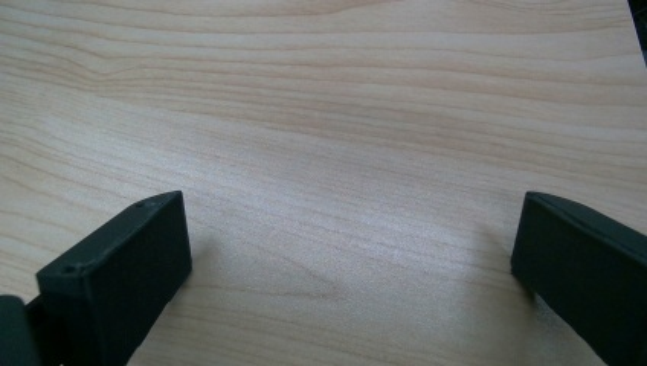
Query: camera to the spot at pixel [269, 197] distance pls
(in meters) A rough figure will do.
Result: around 0.11 m
Query: Estimate depth: the spot at pixel [206, 119]. (in meters) A rough figure will do.
Result: around 0.12 m
Query: How far is the spot at pixel [29, 247] from where the picture was taken, in meters? A rough figure will do.
Result: around 0.10 m
Query: Check: the spot at pixel [31, 58] nearer than 0.069 m to camera? Write 1 for yes and 0 for no.
Result: 0
Query: From where this photo was taken, how far away is the spot at pixel [130, 58], in meters? A rough figure will do.
Result: around 0.13 m
Query: If you measured from the camera, would the spot at pixel [119, 20] or the spot at pixel [316, 305] be closer?
Result: the spot at pixel [316, 305]
